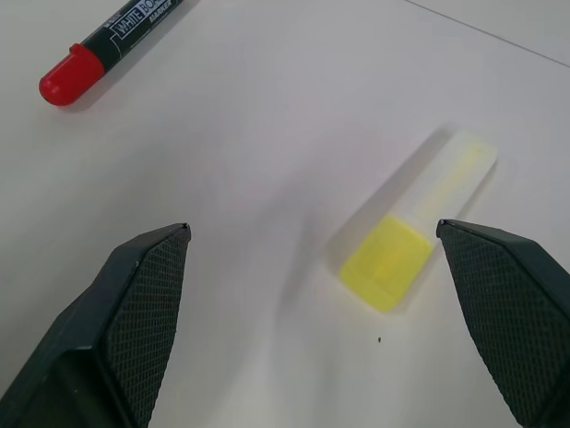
Tell me the distance from the viewpoint to the highlighter @ [415, 229]. Roughly 6.6 in from the viewpoint.
Which is at a greater distance from the camera, point [479, 285] or point [255, 406]? Point [255, 406] is deeper.
Based on this photo, what's the distance between point [100, 98] and the highlighter @ [415, 229]? My estimate is 7.2 in.
Distance of point [527, 377] from camera < 1.8 in? no
